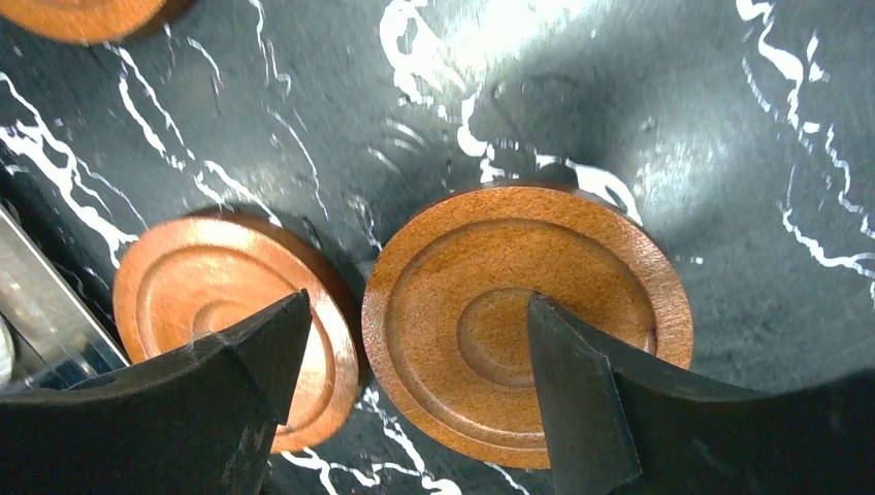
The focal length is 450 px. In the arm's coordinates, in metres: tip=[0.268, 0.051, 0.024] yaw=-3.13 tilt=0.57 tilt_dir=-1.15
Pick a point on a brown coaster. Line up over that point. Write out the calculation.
Brown coaster: at (503, 242)
Going straight down, the gripper lands at: (419, 297)
Error right in the picture ≈ 0.027 m
Error up in the picture ≈ 0.022 m
Picture right, in the arm's axes = (cos(yaw), sin(yaw)) = (cos(-3.13), sin(-3.13)) = (-1.000, -0.012)
Picture up, in the arm's axes = (-sin(yaw), cos(yaw)) = (0.012, -1.000)
Move = error right × picture right + error up × picture up = 0.027 × (-1.000, -0.012) + 0.022 × (0.012, -1.000) = (-0.027, -0.022) m
New position = tip + move = (0.268, 0.051) + (-0.027, -0.022) = (0.241, 0.029) m
Length of the move = √((-0.027)² + (-0.022)²) = 0.035 m
Already lined up (within 0.02 m)? 0.035 ≥ 0.02, so no
